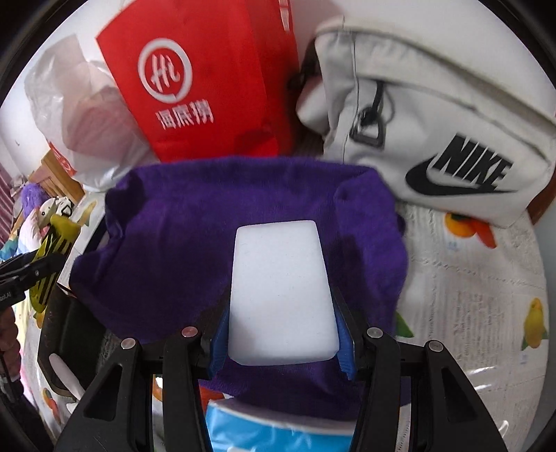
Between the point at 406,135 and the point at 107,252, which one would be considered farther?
the point at 107,252

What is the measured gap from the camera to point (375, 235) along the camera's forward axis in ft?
0.488

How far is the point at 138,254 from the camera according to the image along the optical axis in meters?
0.214

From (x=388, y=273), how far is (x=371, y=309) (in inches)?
1.17

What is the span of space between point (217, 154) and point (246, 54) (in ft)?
0.447

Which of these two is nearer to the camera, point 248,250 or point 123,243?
point 248,250

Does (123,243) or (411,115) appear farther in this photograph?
(123,243)

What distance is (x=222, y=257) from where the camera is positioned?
0.196 meters

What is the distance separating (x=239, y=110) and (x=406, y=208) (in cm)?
20.5

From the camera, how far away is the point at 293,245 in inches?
4.74

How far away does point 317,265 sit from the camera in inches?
4.41

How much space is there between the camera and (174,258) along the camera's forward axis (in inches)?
8.01

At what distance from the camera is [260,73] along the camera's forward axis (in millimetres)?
153

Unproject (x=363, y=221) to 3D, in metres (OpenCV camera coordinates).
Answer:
(0.063, -0.012, 0.159)

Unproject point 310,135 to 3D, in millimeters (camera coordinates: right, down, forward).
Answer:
(41, -148, 286)

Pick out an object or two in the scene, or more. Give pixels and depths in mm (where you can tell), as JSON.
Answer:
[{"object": "blue-and-white carton", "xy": [264, 431]}, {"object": "purple cloth", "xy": [226, 243], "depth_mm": 204}, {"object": "white foam block", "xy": [281, 292], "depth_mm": 103}, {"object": "grey Nike bag", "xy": [434, 115], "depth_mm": 122}]

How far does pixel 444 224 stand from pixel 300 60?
260 millimetres

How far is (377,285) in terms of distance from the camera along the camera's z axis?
0.433 ft
